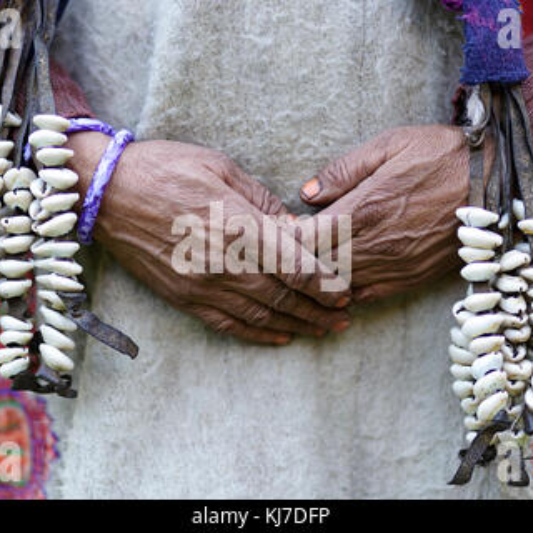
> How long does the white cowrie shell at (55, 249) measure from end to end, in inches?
It comes to about 1 in.
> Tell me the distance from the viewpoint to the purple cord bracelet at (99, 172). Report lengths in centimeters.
It's roughly 80 cm from the lens.
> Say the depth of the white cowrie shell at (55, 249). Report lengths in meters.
It's 0.79 m away.
